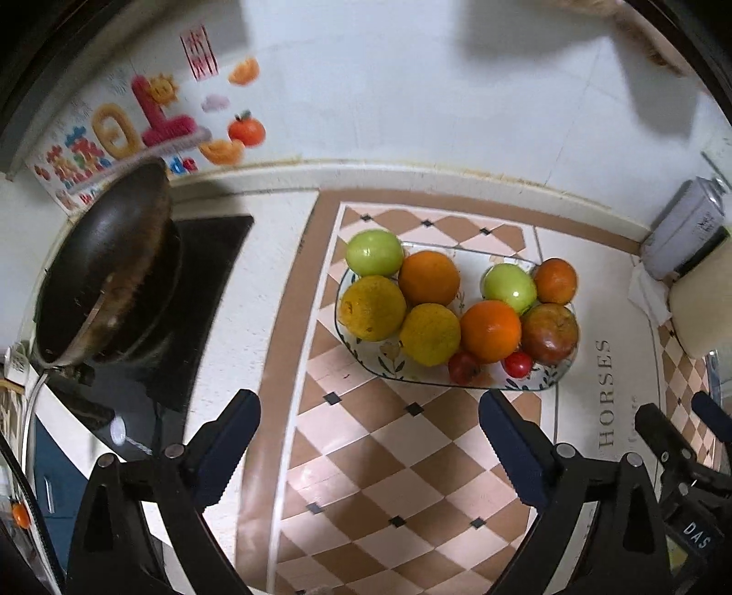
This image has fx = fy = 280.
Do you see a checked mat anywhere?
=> yes
